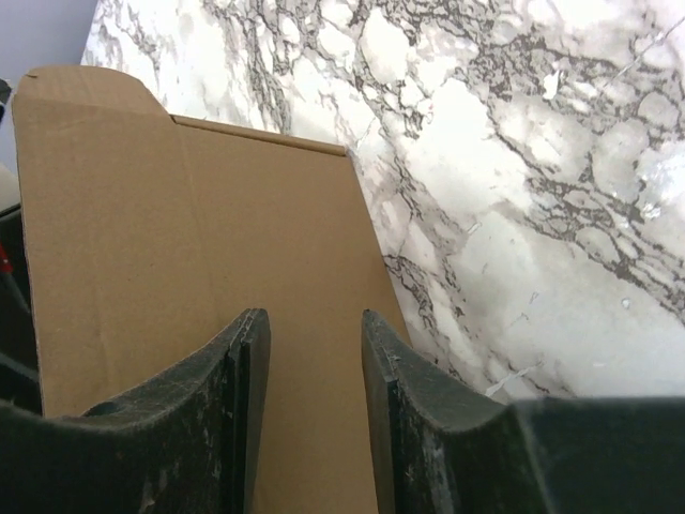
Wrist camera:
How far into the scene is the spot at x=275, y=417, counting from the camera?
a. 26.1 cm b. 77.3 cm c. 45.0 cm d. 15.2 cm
d.
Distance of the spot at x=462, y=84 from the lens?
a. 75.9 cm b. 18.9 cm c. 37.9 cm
b.
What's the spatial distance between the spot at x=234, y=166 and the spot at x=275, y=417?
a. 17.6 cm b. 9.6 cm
b.
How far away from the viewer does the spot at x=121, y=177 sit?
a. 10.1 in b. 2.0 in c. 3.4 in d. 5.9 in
d.
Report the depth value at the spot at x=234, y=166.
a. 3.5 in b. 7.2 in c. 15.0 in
b.
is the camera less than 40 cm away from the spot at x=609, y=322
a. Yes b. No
a.
